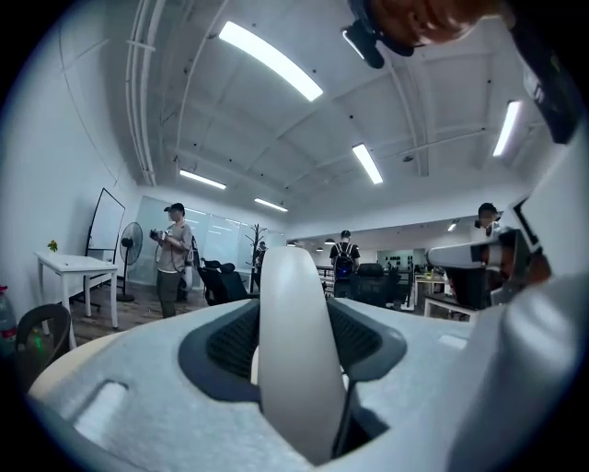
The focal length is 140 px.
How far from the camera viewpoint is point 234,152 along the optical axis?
10.403 feet

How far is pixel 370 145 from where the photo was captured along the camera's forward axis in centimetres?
255.2

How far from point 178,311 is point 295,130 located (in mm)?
4160

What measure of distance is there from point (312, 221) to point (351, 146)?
3.018m

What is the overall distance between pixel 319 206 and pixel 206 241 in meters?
4.090

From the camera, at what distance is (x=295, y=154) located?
10.602 ft

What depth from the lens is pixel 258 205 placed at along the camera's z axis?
5.265 meters

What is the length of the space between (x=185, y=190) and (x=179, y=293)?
296.2cm

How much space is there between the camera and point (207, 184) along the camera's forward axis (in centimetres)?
397.9

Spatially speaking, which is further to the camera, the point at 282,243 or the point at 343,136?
the point at 282,243

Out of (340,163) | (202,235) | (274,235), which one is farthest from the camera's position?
(274,235)

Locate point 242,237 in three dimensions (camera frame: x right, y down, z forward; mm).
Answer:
(-1851, 141, 4750)

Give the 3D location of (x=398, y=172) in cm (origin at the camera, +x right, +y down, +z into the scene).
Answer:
(283.7, -166.6, 313.9)

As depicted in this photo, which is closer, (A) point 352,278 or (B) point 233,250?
(A) point 352,278

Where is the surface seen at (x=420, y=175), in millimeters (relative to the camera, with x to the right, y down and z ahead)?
(3309, -1527, 2782)

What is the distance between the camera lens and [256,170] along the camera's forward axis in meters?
3.924

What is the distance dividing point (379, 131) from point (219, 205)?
4.799m

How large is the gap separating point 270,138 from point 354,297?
11.292 feet

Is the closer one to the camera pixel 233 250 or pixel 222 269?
pixel 222 269

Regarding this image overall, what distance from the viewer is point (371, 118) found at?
192.8cm

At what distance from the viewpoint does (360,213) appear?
3.969 meters

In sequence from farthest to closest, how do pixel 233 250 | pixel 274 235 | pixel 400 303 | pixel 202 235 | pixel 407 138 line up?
pixel 274 235, pixel 233 250, pixel 202 235, pixel 400 303, pixel 407 138

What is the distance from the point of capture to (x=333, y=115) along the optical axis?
6.762 ft
